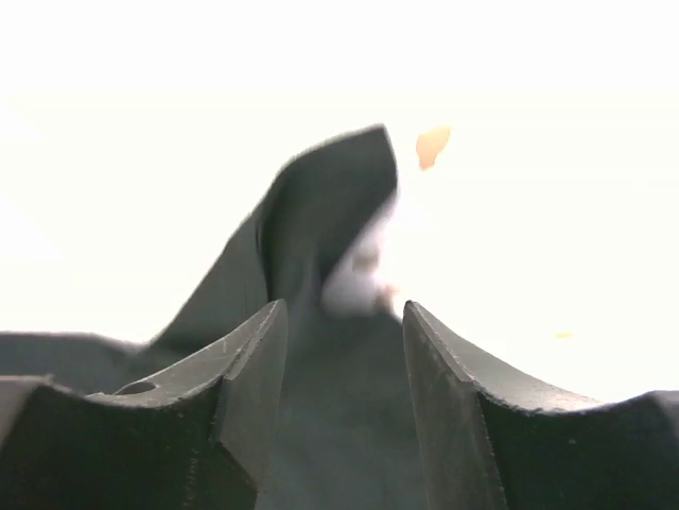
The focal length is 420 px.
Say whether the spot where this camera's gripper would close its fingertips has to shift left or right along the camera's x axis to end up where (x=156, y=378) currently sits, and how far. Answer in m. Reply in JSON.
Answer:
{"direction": "left", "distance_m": 0.037}

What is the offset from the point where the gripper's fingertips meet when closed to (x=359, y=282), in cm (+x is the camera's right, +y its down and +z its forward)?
(0.7, -0.8, 5.1)

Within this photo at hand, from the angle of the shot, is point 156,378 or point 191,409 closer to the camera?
point 191,409

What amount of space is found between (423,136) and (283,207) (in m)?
0.069

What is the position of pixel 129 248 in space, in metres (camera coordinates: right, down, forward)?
(-0.124, -0.008, 0.236)

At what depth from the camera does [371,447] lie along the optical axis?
0.226 meters

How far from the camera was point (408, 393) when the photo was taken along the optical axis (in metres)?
0.214

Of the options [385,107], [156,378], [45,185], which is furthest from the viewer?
[45,185]

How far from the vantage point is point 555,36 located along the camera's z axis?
0.142 metres

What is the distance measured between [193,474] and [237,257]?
0.509 ft

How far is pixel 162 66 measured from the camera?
188mm

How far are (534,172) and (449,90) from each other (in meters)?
0.045

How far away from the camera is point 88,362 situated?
28.3 centimetres

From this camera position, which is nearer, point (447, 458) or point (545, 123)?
point (447, 458)

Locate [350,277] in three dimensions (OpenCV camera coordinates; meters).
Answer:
(0.001, 0.008, 0.201)

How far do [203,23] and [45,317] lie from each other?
228 millimetres

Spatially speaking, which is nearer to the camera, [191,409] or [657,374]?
[191,409]

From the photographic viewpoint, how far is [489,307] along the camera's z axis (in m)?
0.186

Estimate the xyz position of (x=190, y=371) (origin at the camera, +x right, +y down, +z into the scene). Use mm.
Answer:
(-32, 22, 85)

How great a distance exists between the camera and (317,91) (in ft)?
0.566

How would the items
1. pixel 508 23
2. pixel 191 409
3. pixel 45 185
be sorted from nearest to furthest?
pixel 191 409, pixel 508 23, pixel 45 185

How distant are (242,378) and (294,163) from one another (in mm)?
118

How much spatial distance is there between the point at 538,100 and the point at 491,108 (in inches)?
0.64

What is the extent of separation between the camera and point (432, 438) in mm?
101

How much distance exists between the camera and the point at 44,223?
24.9cm

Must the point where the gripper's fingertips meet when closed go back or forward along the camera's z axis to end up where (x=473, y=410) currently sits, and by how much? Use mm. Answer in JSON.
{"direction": "back", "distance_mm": 81}

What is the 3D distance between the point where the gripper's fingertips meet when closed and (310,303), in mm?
56
